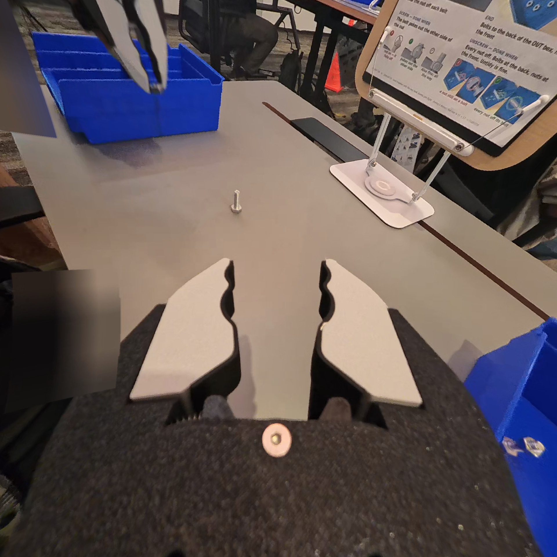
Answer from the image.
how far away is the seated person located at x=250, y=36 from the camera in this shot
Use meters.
The seated person located at x=250, y=36 sits about 1.989 meters away.
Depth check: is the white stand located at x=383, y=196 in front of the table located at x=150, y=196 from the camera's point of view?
no
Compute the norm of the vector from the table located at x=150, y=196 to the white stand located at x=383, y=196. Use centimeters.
Best guess: 46.8 centimeters.
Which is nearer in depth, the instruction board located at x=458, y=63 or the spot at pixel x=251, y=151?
I'd say the instruction board located at x=458, y=63.
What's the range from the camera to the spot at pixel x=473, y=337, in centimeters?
35.5 centimeters from the camera.
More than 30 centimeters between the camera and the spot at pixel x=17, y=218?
yes
